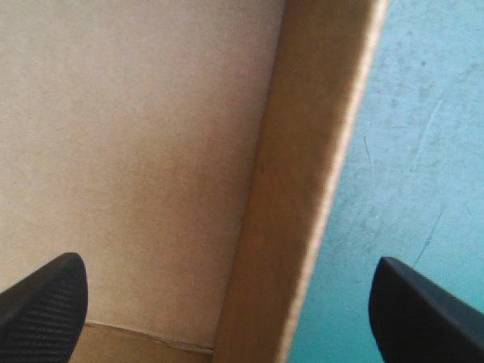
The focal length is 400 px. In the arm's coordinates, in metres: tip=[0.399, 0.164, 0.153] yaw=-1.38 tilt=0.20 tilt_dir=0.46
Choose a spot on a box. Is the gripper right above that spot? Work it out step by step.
Box: at (119, 149)
Spot straight below the gripper: (235, 219)
Error right in the image ≈ -0.054 m
Error up in the image ≈ 0.033 m
Image right, in the arm's axes = (cos(yaw), sin(yaw)) = (cos(-1.38), sin(-1.38)) = (0.190, -0.982)
Image up, in the arm's axes = (-sin(yaw), cos(yaw)) = (0.982, 0.190)
Move = error right × image right + error up × image up = -0.054 × (0.190, -0.982) + 0.033 × (0.982, 0.190) = (0.022, 0.059) m
New position = tip + move = (0.399, 0.164) + (0.022, 0.059) = (0.421, 0.223) m
Length of the move = √(0.022² + 0.059²) = 0.063 m
Lined up (within 0.02 m)? 0.063 ≥ 0.02, so no
